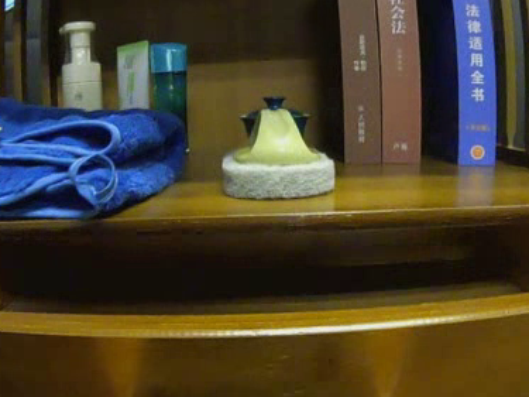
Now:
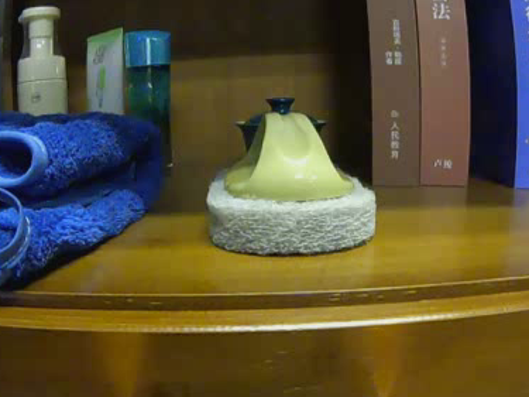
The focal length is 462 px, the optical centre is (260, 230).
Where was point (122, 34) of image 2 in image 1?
[147, 46]
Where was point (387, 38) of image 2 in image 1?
[354, 50]
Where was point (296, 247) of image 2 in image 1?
[281, 194]
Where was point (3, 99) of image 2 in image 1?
[41, 95]
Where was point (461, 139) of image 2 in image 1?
[414, 127]
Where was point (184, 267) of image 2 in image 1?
[209, 206]
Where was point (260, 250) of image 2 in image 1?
[257, 196]
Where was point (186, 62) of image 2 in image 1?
[199, 68]
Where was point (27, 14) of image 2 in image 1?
[69, 28]
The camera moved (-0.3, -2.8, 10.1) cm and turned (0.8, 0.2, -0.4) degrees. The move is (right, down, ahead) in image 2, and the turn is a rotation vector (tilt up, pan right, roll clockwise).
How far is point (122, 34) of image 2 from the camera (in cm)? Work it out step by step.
In image 1: (147, 46)
Lens distortion: too large to triangulate
Estimated depth ≈ 34.2 cm
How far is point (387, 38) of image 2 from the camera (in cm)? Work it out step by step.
In image 1: (354, 50)
Lens distortion: too large to triangulate
Estimated depth ≈ 28.9 cm
